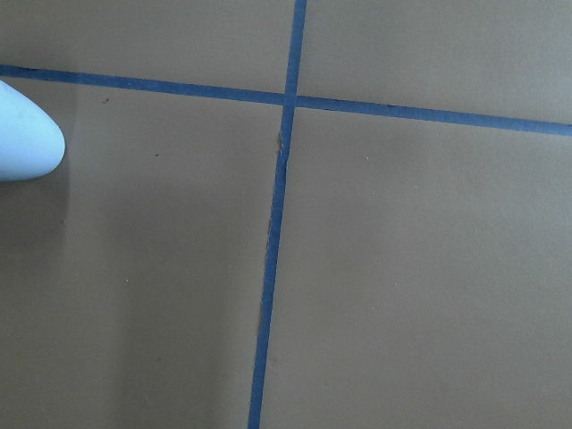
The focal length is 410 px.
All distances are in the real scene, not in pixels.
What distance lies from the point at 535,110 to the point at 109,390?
445 millimetres

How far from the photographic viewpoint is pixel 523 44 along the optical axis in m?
0.363

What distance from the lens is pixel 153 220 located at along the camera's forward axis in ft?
1.179

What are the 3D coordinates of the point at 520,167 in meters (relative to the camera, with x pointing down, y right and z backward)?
(-0.040, 0.204, -0.361)

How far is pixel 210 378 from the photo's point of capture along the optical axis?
14.08 inches

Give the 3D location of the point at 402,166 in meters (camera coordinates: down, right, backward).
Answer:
(-0.041, 0.101, -0.361)

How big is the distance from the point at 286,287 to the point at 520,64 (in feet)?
0.931

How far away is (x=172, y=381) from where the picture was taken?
1.173ft

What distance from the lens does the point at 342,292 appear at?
0.359m

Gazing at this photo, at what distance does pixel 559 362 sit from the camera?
1.178ft

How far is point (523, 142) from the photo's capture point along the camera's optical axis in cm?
36.2

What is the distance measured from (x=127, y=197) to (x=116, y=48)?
5.17 inches

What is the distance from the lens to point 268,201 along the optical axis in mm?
360

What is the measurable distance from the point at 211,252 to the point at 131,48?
0.629 ft

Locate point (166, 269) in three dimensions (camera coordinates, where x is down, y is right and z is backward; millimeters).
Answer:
(49, -105, -359)

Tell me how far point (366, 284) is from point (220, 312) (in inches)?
5.10

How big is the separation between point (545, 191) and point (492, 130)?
0.071 meters

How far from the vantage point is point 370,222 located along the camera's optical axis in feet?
1.181
